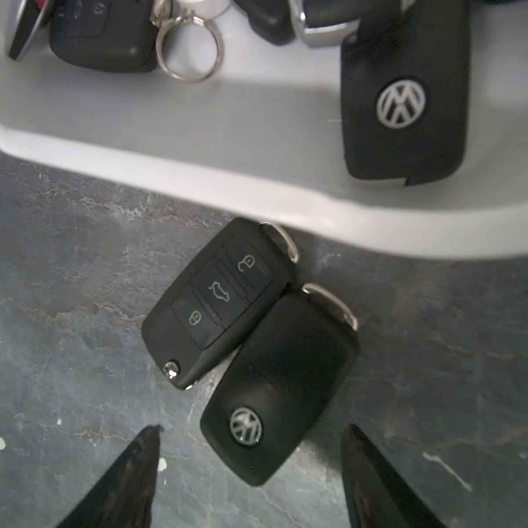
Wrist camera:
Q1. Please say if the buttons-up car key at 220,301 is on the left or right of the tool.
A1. That's left.

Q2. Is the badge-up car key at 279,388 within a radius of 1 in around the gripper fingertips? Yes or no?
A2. Yes

